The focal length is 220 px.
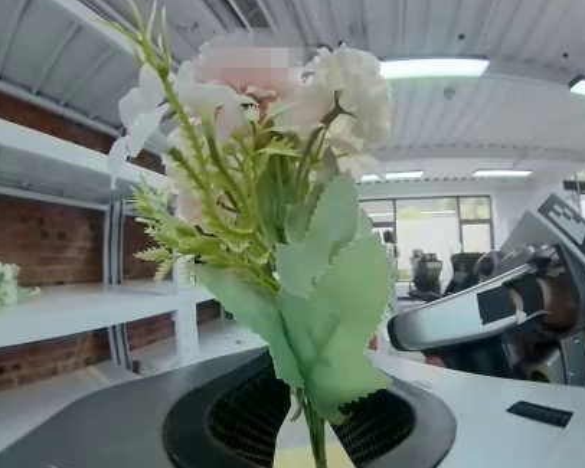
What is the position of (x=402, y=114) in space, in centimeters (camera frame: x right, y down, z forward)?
(139.7, -154.1, 241.0)

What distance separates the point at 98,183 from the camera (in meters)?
0.608

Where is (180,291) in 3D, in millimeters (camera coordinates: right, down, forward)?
(-414, 212, 745)

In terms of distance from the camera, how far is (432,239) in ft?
15.717

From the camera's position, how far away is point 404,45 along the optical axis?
1382 mm

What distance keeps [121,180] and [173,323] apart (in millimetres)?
1217

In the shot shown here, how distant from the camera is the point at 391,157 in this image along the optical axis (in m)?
3.331

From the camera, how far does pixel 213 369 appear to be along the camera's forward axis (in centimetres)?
7.3

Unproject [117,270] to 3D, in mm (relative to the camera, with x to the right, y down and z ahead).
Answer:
(-948, 191, 996)

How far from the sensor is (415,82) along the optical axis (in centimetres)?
183.5

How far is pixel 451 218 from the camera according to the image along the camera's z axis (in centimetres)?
468.8

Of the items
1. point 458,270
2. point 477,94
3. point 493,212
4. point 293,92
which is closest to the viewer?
point 293,92

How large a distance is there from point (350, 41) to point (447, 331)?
2158 mm

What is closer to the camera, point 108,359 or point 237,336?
point 108,359

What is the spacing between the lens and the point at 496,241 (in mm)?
4208

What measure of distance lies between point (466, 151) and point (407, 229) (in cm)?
247.5

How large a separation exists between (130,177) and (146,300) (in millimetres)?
387

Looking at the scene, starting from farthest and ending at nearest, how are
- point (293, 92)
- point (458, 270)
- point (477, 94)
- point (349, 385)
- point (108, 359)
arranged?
point (477, 94), point (108, 359), point (458, 270), point (293, 92), point (349, 385)

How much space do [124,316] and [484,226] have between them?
263.07 inches

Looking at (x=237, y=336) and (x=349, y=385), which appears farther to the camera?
(x=237, y=336)

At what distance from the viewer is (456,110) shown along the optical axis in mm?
2133

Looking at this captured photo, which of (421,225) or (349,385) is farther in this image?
(421,225)

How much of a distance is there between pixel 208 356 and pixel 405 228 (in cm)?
521.9
